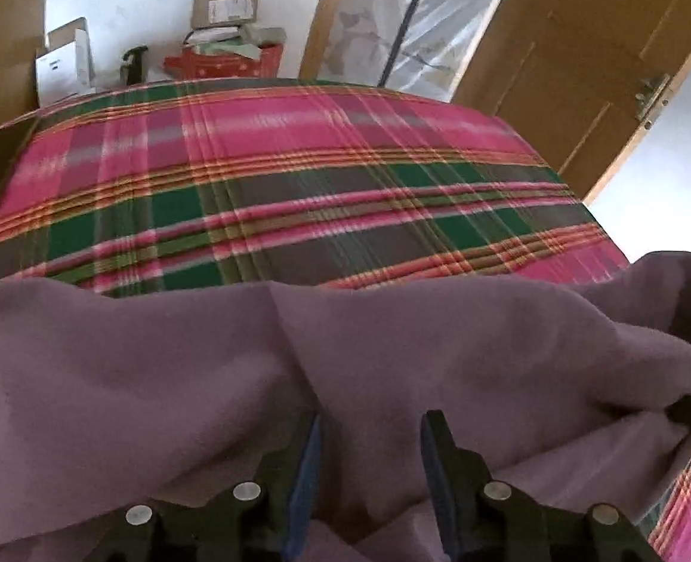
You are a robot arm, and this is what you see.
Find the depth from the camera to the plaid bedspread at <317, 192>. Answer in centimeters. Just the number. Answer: 27.1
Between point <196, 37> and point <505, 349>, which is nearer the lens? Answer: point <505, 349>
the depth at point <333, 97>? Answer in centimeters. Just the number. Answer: 39.2
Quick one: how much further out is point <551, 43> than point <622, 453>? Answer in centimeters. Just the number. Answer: 86.9
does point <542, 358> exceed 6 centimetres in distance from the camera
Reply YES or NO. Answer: YES
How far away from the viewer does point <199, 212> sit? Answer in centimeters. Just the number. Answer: 23.0
